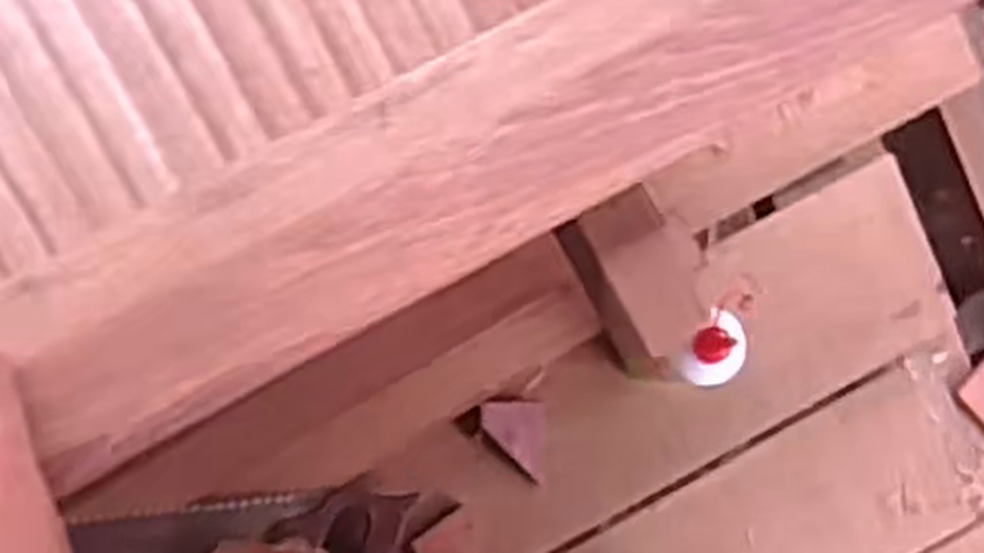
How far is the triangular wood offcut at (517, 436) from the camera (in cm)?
116.9
